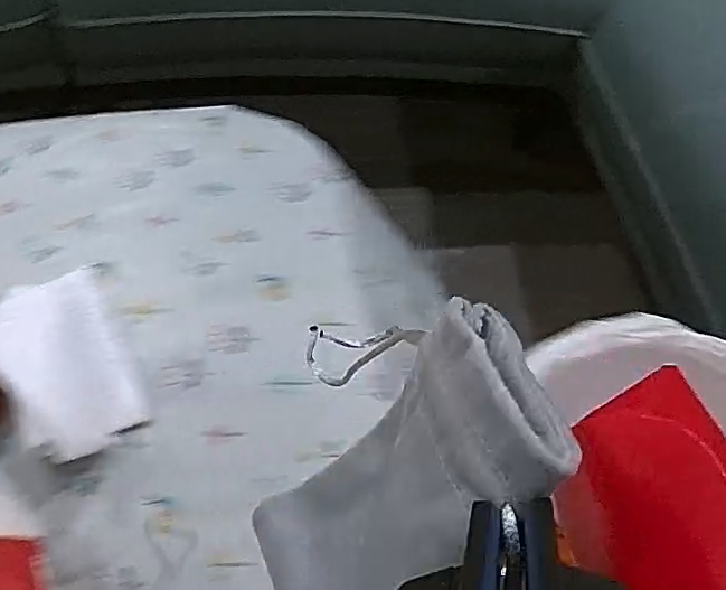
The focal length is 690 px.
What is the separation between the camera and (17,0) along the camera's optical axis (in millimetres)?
672

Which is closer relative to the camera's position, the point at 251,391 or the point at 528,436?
the point at 528,436

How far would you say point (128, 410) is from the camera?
0.320 metres

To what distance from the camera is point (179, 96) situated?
948mm

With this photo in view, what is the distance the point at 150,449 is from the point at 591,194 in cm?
96.5

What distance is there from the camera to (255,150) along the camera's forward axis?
0.432m

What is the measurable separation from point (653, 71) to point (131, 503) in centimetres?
71.5

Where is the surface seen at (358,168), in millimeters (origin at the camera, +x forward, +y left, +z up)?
(1052, 10, 194)

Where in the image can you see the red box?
(666, 511)

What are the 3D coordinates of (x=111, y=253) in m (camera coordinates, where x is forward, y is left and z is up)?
(0.372, 0.143, 0.024)

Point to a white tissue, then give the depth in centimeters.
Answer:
(69,376), 31.9 centimeters

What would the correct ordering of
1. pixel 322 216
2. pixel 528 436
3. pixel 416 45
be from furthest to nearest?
pixel 416 45, pixel 322 216, pixel 528 436

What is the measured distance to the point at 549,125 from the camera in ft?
3.863

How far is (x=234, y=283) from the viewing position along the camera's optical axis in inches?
14.64

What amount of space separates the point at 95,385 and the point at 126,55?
1.861 ft

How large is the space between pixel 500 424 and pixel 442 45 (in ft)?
2.595

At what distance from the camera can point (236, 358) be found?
346mm

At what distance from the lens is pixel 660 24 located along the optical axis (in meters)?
0.754

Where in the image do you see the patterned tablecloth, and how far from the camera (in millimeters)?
(241,242), 389 millimeters

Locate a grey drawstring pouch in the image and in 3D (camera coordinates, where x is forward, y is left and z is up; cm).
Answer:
(416, 474), at (13.4, -1.0, -3.5)
